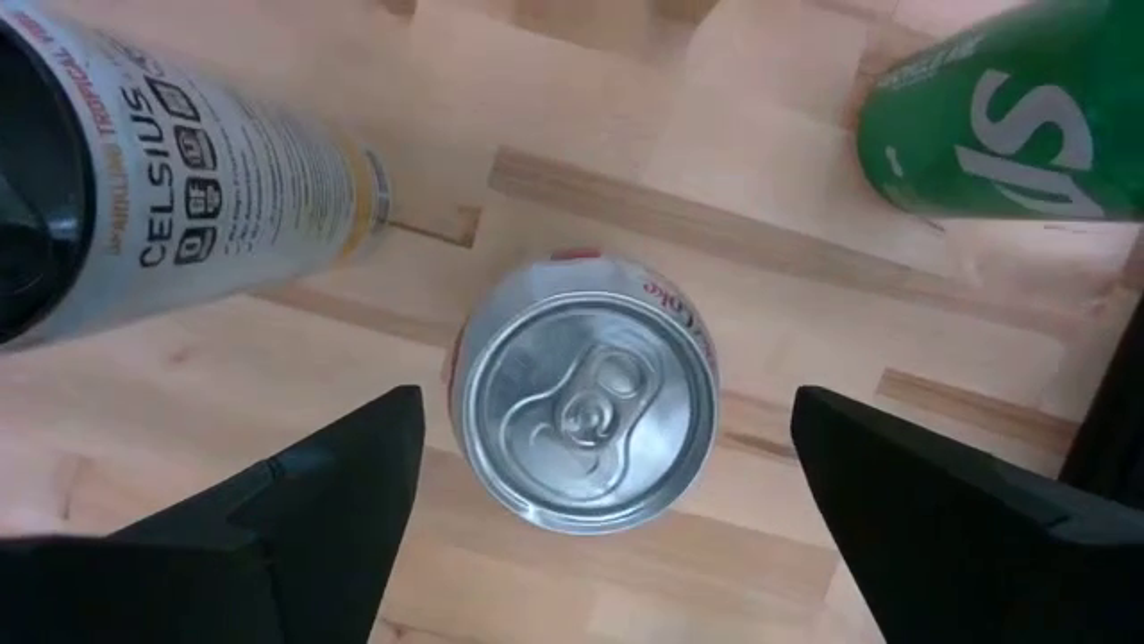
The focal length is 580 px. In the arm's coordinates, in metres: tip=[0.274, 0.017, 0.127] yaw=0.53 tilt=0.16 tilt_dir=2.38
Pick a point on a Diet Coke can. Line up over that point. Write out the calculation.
Diet Coke can: pixel (585, 417)
Going straight down, the gripper lands at: (622, 392)
Gap right in the picture ≈ -0.008 m
Gap up in the picture ≈ -0.006 m
Picture right, in the arm's axes = (cos(yaw), sin(yaw)) = (cos(0.53), sin(0.53)) = (0.863, 0.506)
Picture up, in the arm's axes = (-sin(yaw), cos(yaw)) = (-0.506, 0.863)
Move = gap right · picture right + gap up · picture up = -0.008 · (0.863, 0.506) + (-0.006) · (-0.506, 0.863) = (-0.004, -0.009) m
Goal = tip + move = (0.274, 0.017) + (-0.004, -0.009) = (0.270, 0.008) m
Distance to move = √((-0.004)² + (-0.009)²) = 0.010 m
Already lined up (within 0.02 m)? 0.010 < 0.02, so yes
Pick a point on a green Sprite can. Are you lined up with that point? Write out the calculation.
Green Sprite can: pixel (1001, 117)
Going straight down, the gripper lands at: (622, 392)
Gap right in the picture ≈ 0.102 m
Gap up in the picture ≈ 0.062 m
Picture right, in the arm's axes = (cos(yaw), sin(yaw)) = (cos(0.53), sin(0.53)) = (0.863, 0.506)
Picture up, in the arm's axes = (-sin(yaw), cos(yaw)) = (-0.506, 0.863)
Move = gap right · picture right + gap up · picture up = 0.102 · (0.863, 0.506) + 0.062 · (-0.506, 0.863) = (0.057, 0.105) m
Goal = tip + move = (0.274, 0.017) + (0.057, 0.105) = (0.331, 0.122) m
Distance to move = √(0.057² + 0.105²) = 0.119 m
Lined up (within 0.02 m)? 0.119 ≥ 0.02, so no
